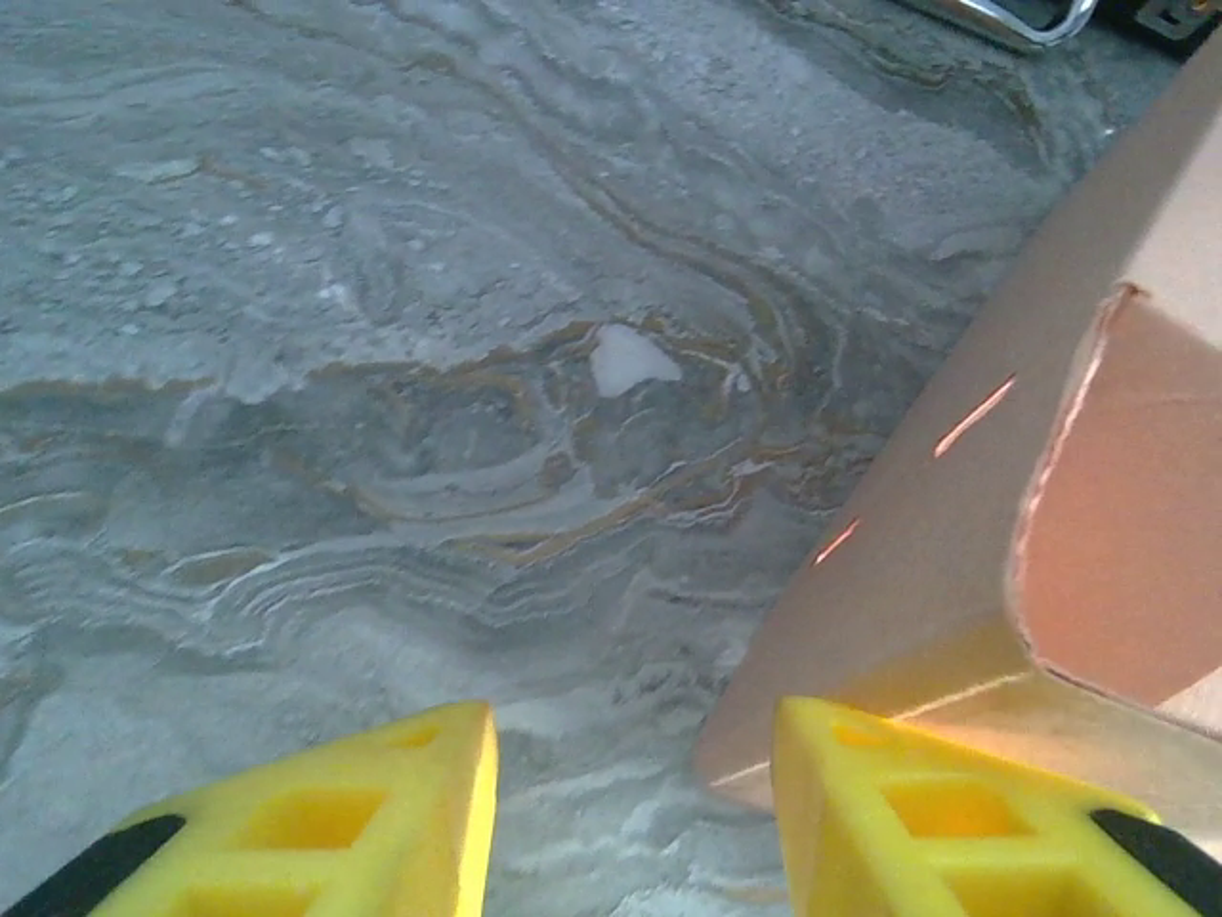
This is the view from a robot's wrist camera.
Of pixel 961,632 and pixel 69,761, pixel 69,761 is lower.
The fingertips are 5cm off the work surface.
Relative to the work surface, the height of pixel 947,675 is 8cm.
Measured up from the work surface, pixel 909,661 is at 8cm.
